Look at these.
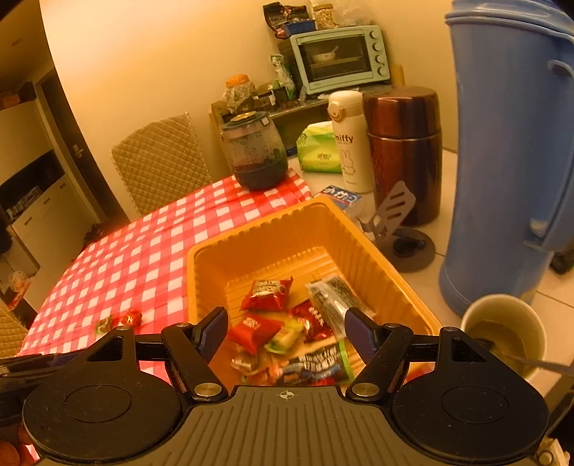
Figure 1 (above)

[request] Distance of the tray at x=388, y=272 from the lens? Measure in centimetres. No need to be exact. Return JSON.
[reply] {"answer_cm": 24}
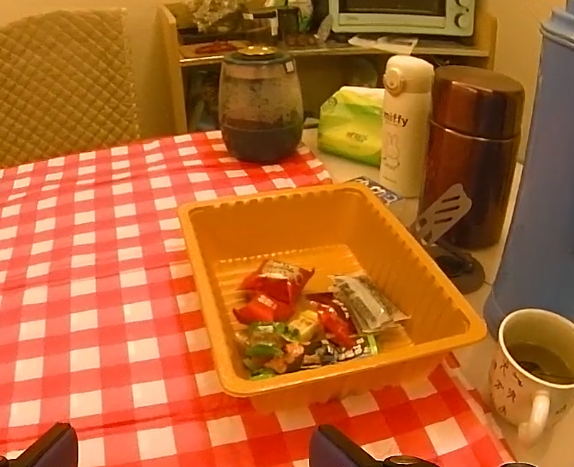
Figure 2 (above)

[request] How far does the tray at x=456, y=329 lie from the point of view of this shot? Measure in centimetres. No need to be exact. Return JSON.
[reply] {"answer_cm": 42}
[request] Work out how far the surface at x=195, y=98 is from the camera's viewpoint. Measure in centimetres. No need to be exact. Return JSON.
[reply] {"answer_cm": 134}
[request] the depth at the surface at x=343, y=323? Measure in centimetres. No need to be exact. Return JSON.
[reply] {"answer_cm": 45}
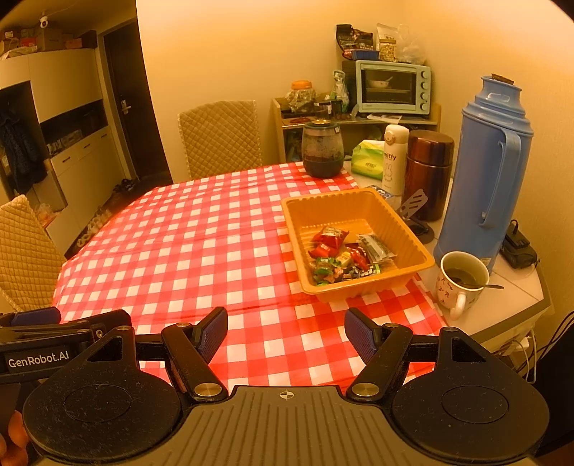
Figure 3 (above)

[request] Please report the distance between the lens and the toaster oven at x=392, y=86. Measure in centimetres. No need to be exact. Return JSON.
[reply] {"answer_cm": 117}
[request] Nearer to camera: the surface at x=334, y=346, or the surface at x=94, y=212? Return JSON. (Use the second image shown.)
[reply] {"answer": "surface at x=334, y=346"}
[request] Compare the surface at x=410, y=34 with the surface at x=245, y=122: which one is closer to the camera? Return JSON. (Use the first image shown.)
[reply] {"answer": "surface at x=245, y=122"}
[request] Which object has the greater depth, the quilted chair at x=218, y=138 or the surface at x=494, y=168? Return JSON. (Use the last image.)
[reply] {"answer": "quilted chair at x=218, y=138"}
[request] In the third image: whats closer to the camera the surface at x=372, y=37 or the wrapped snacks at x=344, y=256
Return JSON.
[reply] {"answer": "wrapped snacks at x=344, y=256"}
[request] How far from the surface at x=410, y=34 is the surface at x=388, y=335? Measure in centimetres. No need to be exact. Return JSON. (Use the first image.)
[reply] {"answer_cm": 122}
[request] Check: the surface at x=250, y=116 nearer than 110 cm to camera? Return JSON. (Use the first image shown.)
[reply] {"answer": true}
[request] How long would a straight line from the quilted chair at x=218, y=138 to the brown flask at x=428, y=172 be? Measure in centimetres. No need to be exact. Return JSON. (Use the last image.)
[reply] {"answer_cm": 114}
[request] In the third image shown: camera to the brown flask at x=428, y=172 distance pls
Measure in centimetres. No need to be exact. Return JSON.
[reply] {"answer_cm": 50}
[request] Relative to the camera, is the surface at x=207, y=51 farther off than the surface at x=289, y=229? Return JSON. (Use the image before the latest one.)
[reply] {"answer": true}
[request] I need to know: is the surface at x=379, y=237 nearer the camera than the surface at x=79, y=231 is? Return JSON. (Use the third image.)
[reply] {"answer": true}
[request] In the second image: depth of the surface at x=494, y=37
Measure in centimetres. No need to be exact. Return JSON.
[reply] {"answer_cm": 139}
